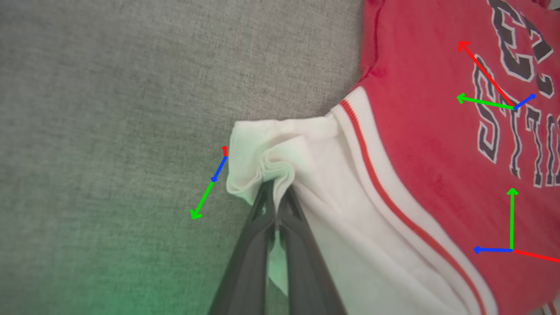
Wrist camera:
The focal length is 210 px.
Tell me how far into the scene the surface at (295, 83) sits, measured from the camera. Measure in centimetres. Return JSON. {"estimate_cm": 9.9}
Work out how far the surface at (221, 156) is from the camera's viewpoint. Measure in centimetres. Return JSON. {"estimate_cm": 8.8}
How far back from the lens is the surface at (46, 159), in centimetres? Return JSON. {"estimate_cm": 7.0}
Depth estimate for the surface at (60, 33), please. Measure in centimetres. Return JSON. {"estimate_cm": 7.2}
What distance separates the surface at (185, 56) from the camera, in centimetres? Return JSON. {"estimate_cm": 8.5}
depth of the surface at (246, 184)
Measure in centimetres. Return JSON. {"estimate_cm": 9.2}
